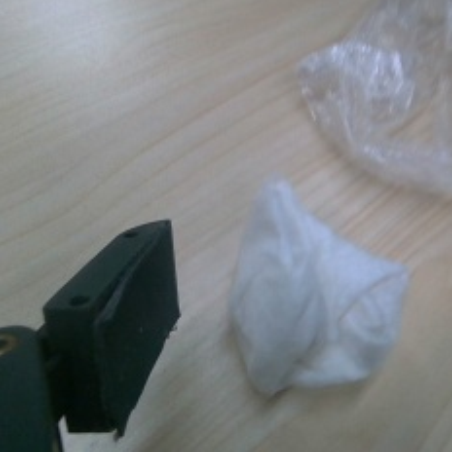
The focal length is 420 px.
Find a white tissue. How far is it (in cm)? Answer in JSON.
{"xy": [316, 293], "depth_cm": 12.7}
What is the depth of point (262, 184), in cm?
16.7
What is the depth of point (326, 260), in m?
0.140
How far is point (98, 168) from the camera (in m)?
0.157
